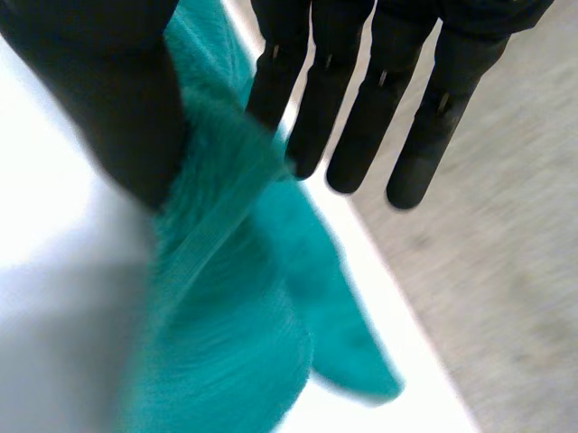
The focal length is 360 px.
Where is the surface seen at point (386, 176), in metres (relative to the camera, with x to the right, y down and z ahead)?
(0.169, -0.063, 0.601)

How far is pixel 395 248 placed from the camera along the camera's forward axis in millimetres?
583

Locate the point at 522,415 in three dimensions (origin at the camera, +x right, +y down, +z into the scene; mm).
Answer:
(319, 273, 476)

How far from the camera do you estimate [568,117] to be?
18.66 inches

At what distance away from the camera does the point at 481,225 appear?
51.9 cm

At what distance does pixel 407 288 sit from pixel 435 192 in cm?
15.8

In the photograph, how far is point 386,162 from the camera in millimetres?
601

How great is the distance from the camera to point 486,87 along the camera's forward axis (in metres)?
0.529

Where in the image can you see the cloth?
[227,298]

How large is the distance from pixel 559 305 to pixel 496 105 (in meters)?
0.291

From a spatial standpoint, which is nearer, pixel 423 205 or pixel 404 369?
pixel 404 369

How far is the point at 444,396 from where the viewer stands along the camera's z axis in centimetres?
46.8

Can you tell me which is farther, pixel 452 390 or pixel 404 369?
pixel 452 390

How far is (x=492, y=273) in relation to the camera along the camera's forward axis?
1.664 ft

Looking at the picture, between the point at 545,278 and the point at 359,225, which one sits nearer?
the point at 545,278

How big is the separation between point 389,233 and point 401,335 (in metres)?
0.178

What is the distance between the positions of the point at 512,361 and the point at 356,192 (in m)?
0.337

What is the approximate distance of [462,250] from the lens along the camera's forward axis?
0.530 metres
